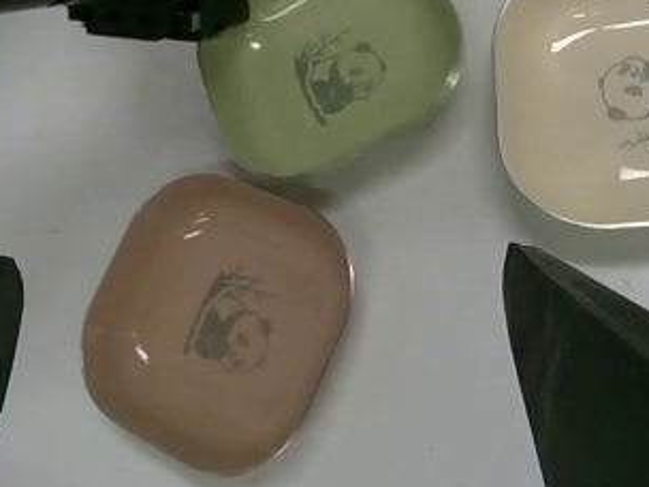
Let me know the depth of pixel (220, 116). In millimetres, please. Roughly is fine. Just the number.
468
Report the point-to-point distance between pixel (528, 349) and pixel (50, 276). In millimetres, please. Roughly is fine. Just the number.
437
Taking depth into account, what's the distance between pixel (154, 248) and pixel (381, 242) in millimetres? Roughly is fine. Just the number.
129
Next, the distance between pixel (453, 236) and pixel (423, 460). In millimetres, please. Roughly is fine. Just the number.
111
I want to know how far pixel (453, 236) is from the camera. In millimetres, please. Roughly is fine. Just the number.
438
